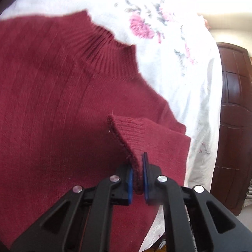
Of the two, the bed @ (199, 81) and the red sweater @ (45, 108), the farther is the bed.
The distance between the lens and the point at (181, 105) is 0.31 meters.
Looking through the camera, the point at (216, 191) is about 0.64 meters away.
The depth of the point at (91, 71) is 0.14 meters.
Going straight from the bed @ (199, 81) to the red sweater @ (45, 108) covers 0.58 meters.
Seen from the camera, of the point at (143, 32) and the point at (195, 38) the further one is the point at (195, 38).
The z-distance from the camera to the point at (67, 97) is 0.12 meters.
